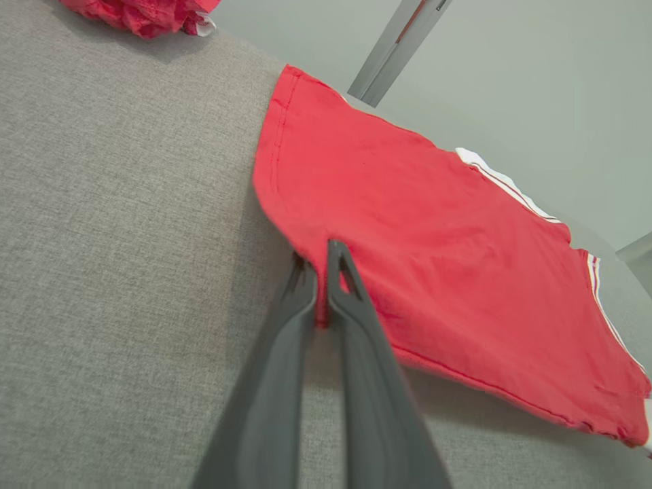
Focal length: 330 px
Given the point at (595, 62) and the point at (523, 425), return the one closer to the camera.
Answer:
The point at (523, 425).
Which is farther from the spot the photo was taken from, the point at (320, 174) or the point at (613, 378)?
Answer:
The point at (613, 378).
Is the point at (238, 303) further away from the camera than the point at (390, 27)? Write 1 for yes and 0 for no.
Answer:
0
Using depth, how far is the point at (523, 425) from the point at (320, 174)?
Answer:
Around 9.0 in.
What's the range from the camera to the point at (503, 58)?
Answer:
Around 25.7 in.
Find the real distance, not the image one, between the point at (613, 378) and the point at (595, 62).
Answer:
Around 26.1 in.
